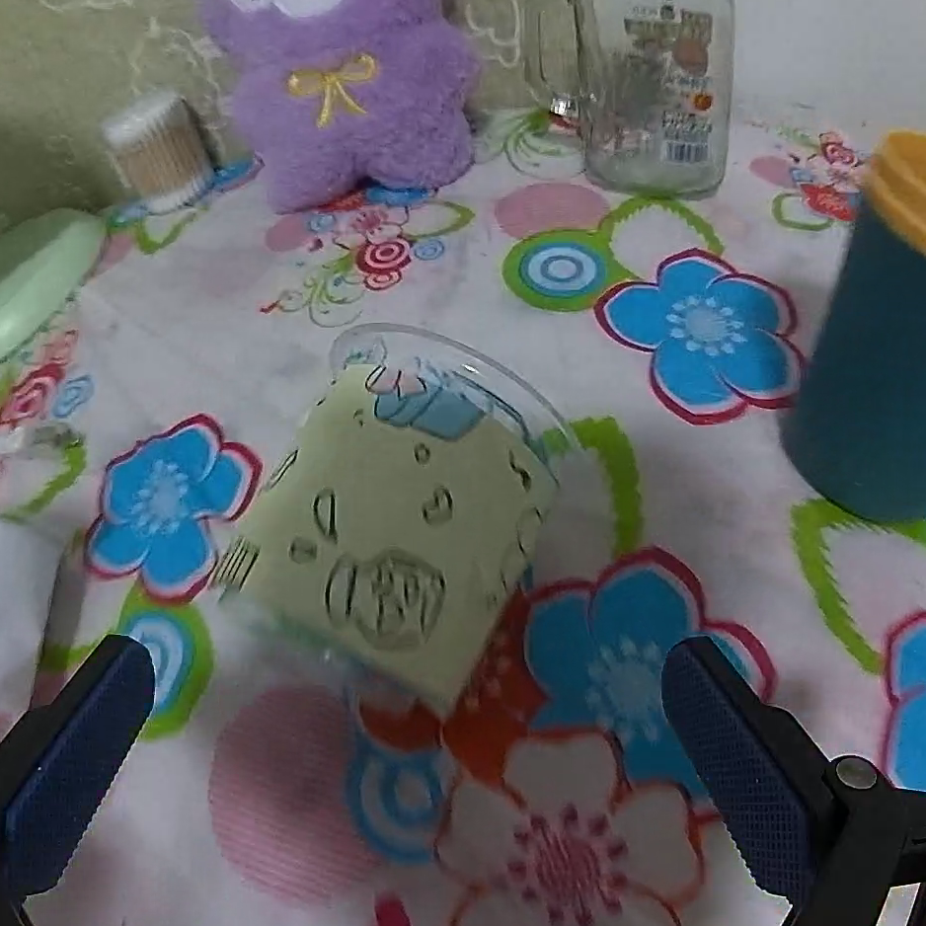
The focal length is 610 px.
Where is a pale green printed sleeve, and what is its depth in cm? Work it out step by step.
Pixel: (404, 526)
Edge pixels: (331, 645), (462, 395)
Span in pixels = sqrt((462 - 331)^2 + (645 - 395)^2) = 282 px
True span: about 6.0 cm
Depth = focal length * true span / span in pixels = 610 * 6.0 / 282 = 13.0 cm
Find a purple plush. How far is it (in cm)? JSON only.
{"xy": [340, 23], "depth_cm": 23.7}
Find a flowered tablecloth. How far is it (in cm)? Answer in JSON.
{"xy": [611, 783], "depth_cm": 13.6}
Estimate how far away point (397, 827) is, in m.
0.14
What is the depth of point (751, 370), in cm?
19.9
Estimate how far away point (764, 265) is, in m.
0.23
